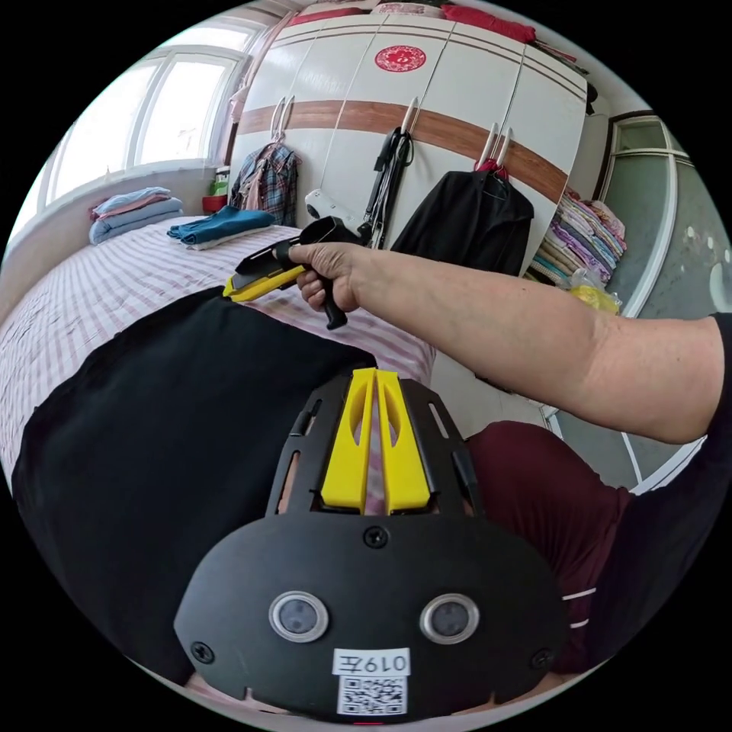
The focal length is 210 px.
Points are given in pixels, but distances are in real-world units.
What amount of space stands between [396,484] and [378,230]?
156.3 cm

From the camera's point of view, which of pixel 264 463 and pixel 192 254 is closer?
pixel 264 463

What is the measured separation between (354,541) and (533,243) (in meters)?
1.690

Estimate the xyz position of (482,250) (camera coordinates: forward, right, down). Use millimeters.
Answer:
(1075, 689, -721)

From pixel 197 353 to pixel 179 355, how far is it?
29mm

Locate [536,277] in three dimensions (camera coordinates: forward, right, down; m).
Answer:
(1.191, 1.223, -0.675)

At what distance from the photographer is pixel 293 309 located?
0.362 meters

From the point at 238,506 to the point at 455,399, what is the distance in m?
1.370

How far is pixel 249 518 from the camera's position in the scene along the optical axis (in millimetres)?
130

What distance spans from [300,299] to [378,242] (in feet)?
4.014

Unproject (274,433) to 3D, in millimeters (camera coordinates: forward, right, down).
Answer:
(190, -91, 61)

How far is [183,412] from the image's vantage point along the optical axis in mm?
175

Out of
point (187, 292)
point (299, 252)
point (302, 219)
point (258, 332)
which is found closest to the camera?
point (299, 252)

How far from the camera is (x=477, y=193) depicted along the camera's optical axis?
0.880 meters

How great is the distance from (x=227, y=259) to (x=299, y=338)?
440mm

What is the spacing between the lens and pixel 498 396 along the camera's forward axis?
1454 millimetres

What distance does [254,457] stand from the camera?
0.553 ft

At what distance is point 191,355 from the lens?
229mm

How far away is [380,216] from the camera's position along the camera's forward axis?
49.06 inches

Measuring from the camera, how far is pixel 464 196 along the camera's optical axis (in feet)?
3.047

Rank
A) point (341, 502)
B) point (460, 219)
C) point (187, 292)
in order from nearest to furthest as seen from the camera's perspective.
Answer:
point (341, 502)
point (187, 292)
point (460, 219)

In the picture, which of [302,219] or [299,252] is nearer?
[299,252]

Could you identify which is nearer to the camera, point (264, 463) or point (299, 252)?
point (264, 463)
